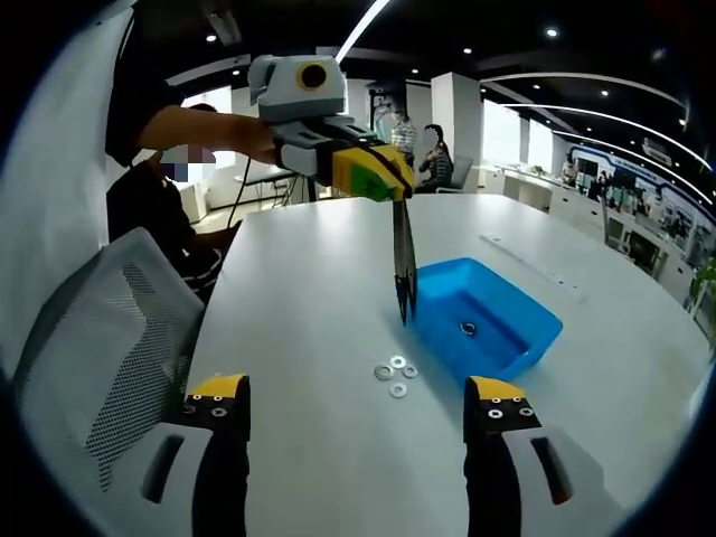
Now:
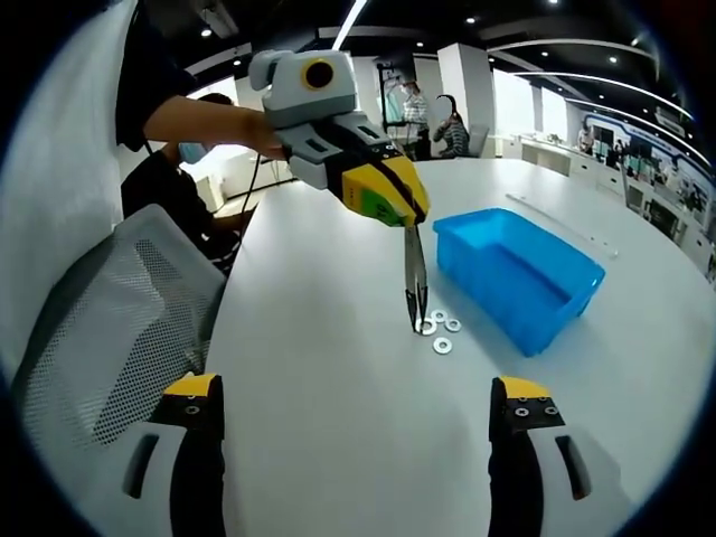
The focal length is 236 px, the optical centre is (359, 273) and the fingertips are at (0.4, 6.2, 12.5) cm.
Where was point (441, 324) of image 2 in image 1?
[398, 370]
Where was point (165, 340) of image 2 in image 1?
[149, 360]
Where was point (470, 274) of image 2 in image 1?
[430, 324]
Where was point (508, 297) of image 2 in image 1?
[465, 345]
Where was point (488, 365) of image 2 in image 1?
[439, 411]
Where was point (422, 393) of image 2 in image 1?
[377, 432]
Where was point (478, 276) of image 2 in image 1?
[437, 326]
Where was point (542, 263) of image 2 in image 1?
[503, 312]
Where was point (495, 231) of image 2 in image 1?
[460, 279]
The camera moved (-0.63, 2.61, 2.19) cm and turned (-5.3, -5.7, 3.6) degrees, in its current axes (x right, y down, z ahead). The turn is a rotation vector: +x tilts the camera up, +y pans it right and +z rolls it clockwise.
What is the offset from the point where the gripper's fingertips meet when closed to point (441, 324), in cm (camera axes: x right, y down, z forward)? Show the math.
Match in image 1: (398, 370)
Lens distortion: too large to triangulate
Depth: about 19.3 cm
Right of the camera: about 7.1 cm
Down from the camera: about 4.5 cm
From the fingertips = (right, down, depth) - fingertips = (7.1, 4.5, 19.3) - (0.4, 6.2, 12.5) = (6.7, -1.7, 6.8) cm
Is that point where the fingertips would close? no
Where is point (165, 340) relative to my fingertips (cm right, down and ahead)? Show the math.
Match in image 1: (149, 360)
Lens distortion: too large to triangulate
Depth: about 18.0 cm
Right of the camera: about -20.7 cm
Down from the camera: about 7.1 cm
From the fingertips = (right, down, depth) - fingertips = (-20.7, 7.1, 18.0) - (0.4, 6.2, 12.5) = (-21.1, 0.9, 5.5) cm
Is that point where the fingertips would close? no
